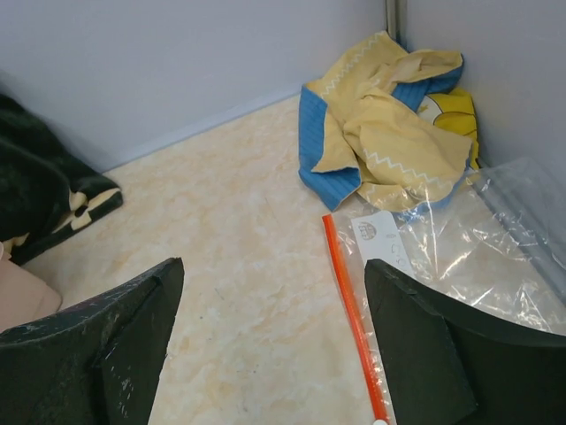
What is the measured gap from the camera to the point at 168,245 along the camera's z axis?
55.9 cm

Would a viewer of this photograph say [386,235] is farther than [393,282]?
Yes

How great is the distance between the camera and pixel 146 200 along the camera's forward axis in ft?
2.10

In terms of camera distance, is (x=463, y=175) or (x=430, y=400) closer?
(x=430, y=400)

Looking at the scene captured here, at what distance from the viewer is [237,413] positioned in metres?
0.38

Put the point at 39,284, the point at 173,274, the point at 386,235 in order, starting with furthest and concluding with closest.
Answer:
1. the point at 39,284
2. the point at 386,235
3. the point at 173,274

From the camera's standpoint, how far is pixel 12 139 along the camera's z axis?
611 mm

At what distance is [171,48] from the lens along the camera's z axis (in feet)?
2.01

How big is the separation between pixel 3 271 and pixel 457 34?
69.5 cm

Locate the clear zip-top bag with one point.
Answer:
(460,252)

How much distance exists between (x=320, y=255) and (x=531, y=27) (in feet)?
1.11

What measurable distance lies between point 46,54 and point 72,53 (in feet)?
0.13

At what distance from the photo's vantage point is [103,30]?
573 mm

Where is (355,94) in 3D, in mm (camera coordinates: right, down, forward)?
(123, -203, 579)

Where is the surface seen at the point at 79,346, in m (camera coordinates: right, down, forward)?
(-0.042, 0.027, 0.071)

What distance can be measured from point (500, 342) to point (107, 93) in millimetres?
740

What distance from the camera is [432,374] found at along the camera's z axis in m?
0.09

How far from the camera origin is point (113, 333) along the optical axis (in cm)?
8.6
